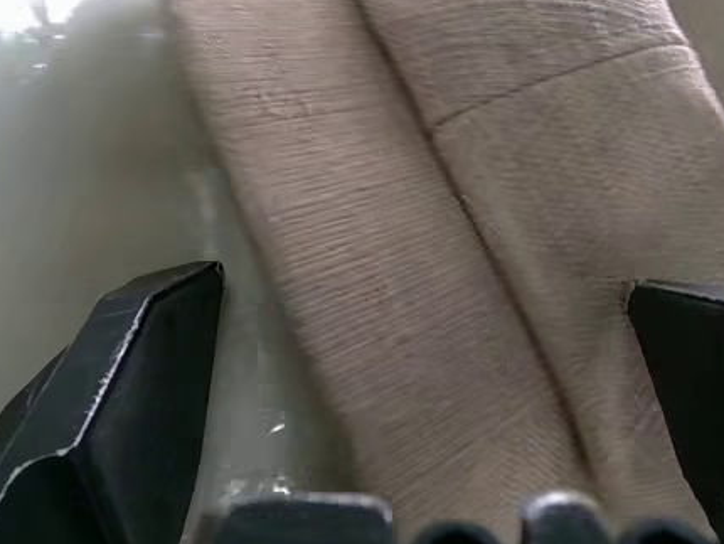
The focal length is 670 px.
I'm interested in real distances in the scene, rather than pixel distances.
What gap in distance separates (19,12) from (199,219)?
4.0 centimetres

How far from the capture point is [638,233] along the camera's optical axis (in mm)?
104

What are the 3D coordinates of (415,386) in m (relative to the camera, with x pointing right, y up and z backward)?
(0.007, -0.016, -0.092)

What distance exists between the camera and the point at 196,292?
0.088 m

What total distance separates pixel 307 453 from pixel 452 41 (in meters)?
0.070

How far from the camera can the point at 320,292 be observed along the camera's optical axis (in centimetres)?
9.0

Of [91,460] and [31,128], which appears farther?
[31,128]

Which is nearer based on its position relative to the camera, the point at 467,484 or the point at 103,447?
the point at 103,447

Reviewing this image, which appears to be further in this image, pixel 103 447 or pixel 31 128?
pixel 31 128

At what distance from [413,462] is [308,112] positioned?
53 millimetres

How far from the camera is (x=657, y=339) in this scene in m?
0.094

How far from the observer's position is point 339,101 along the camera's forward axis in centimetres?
10.4

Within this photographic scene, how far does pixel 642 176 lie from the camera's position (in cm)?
10.6

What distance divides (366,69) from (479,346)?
1.91 inches

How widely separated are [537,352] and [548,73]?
4.5 centimetres

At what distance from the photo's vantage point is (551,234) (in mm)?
104

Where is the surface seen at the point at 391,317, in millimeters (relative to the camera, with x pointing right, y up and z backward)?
(4, -6, -93)

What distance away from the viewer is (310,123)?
0.327ft

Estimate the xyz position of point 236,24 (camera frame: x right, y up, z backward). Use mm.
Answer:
(-19, 38, -102)

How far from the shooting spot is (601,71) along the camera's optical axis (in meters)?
0.108

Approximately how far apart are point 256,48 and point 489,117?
38 mm
